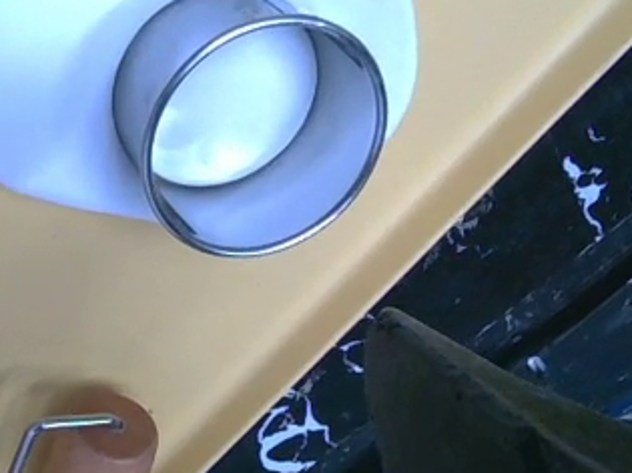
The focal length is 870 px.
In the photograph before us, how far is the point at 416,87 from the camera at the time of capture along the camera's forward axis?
25.4 centimetres

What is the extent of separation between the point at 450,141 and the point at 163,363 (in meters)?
0.11

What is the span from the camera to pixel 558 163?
0.30m

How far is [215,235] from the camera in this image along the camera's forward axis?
8.71 inches

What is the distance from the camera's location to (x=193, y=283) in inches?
10.02

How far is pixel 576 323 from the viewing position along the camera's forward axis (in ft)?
1.18

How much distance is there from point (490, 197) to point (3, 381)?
0.17m

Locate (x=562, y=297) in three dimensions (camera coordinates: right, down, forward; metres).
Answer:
(0.089, 0.022, 0.345)

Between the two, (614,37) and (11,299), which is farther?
(614,37)

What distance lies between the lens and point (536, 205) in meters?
0.31

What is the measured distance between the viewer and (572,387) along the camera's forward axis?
1.246 feet

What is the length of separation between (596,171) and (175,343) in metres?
0.15

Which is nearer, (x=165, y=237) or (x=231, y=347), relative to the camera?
(x=165, y=237)

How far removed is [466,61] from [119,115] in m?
0.10

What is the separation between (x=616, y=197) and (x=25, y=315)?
0.21 metres

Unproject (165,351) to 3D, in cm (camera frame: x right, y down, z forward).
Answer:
(-4.6, 3.5, 26.3)

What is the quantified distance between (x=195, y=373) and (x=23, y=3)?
0.435ft

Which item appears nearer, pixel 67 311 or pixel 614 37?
pixel 67 311

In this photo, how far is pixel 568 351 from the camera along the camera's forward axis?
36.7 cm

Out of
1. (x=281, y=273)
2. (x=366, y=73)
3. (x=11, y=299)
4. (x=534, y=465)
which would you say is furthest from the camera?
(x=281, y=273)

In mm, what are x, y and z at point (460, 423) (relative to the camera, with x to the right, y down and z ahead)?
(17, 22, 110)

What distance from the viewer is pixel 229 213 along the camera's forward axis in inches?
9.08

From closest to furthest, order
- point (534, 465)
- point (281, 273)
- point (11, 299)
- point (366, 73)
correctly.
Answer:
point (534, 465)
point (366, 73)
point (11, 299)
point (281, 273)
